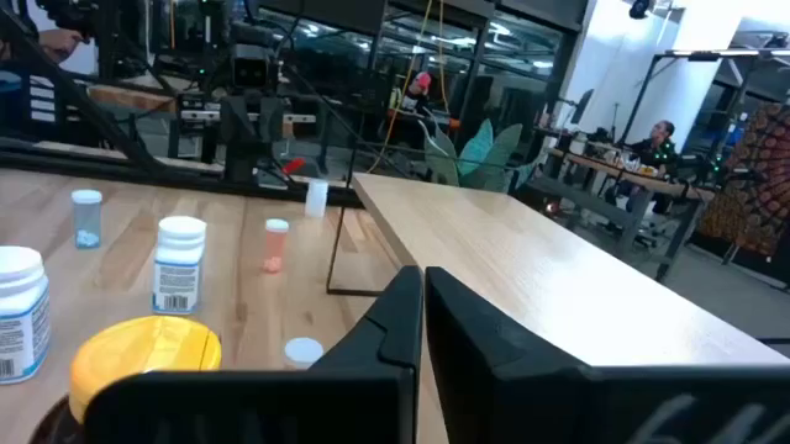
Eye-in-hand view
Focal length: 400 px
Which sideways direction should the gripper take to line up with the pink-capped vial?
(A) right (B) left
(B) left

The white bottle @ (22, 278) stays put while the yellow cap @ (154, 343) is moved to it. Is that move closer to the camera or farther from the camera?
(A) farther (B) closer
(A) farther

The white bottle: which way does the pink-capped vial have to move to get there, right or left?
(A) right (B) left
(B) left

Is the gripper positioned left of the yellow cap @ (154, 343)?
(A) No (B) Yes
(A) No

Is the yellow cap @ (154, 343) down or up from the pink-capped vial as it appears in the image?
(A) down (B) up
(A) down

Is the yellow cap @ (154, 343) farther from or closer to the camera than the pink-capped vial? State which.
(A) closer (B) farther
(A) closer

